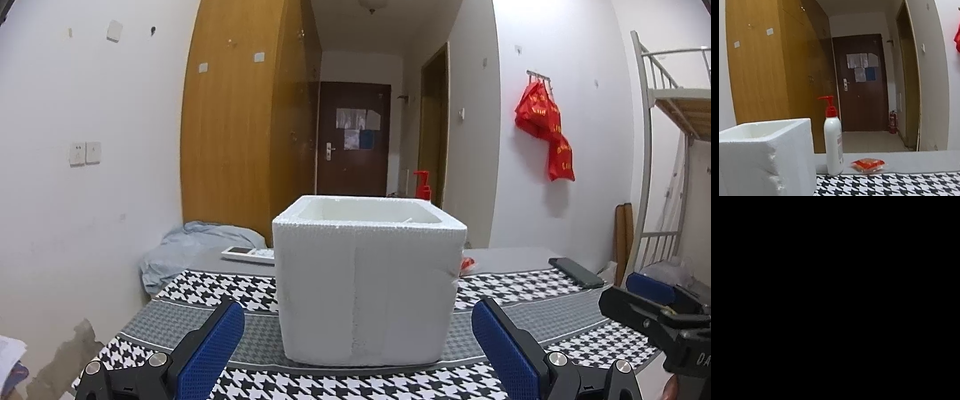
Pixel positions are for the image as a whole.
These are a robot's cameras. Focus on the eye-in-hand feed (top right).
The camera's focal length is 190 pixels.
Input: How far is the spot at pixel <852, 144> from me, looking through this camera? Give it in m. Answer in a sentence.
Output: From the lens, the spot at pixel <852, 144> is about 3.178 m away.
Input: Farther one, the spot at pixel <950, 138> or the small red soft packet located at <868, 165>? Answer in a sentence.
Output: Of the pair the spot at pixel <950, 138> and the small red soft packet located at <868, 165>, the one farther out is the spot at pixel <950, 138>.
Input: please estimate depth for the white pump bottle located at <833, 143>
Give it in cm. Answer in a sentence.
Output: From where the picture was taken, the white pump bottle located at <833, 143> is about 44.8 cm away.
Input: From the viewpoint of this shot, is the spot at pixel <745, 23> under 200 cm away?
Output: yes
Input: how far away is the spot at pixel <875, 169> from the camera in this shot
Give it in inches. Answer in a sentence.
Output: The spot at pixel <875, 169> lies at roughly 17.7 in from the camera.
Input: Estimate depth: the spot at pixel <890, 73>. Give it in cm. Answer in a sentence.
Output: The spot at pixel <890, 73> appears at a camera distance of 387.7 cm.
